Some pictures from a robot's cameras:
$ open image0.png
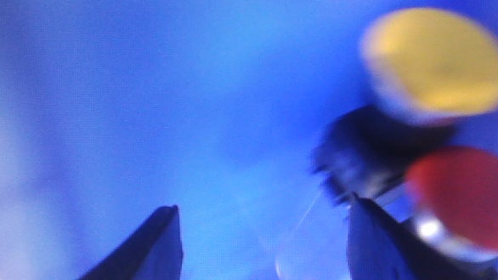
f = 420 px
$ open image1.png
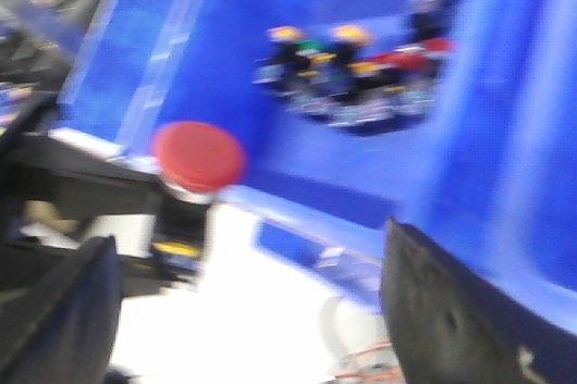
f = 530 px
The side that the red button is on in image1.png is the left.
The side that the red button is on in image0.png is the right.
